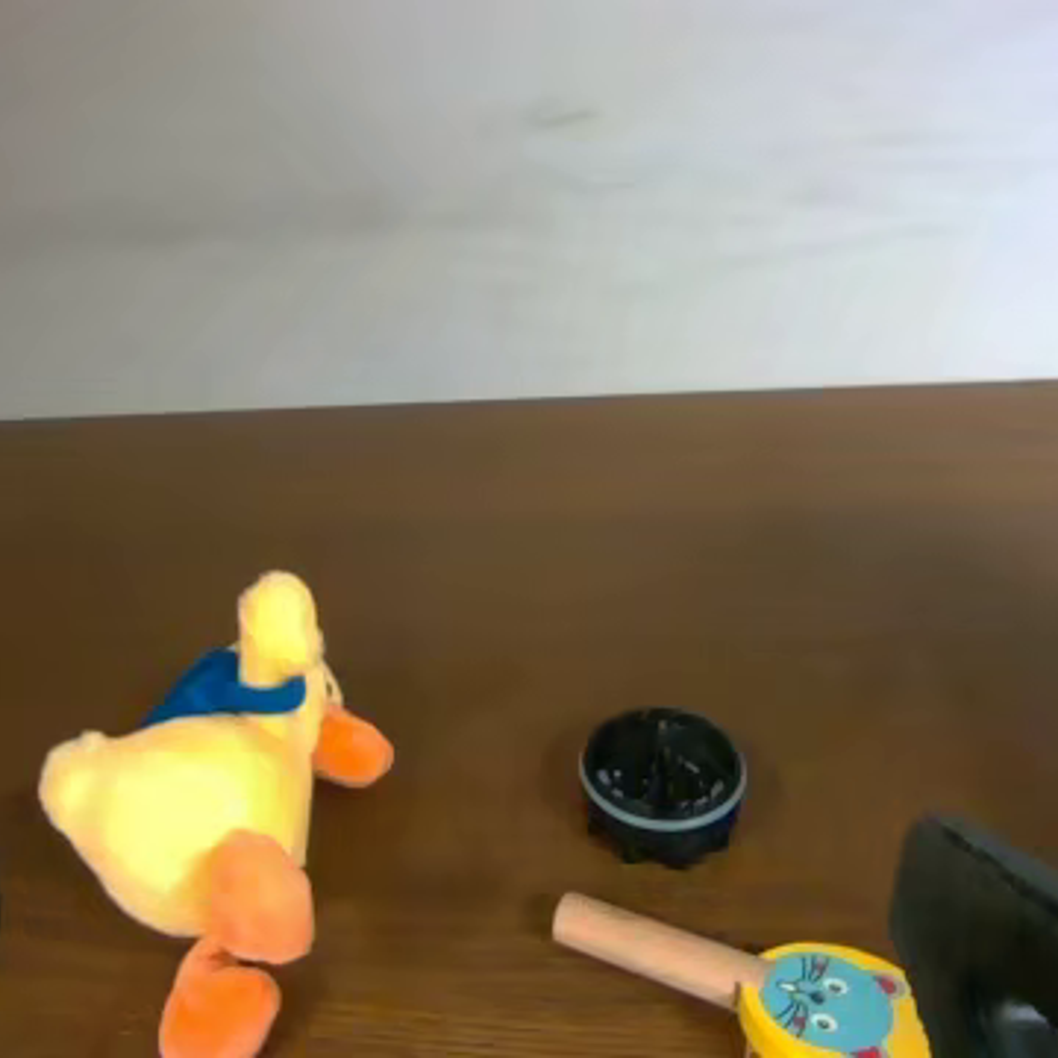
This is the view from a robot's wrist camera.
Left/right direction to push the yellow plush duck to the black round cap at [662, 786]: right.
If the robot picked up the wooden handle, it would carry it to the yellow plush duck by moving it to the left in the frame.
The way the wooden handle must go, vertically in the frame, to land at the black round cap at [662, 786] is up.
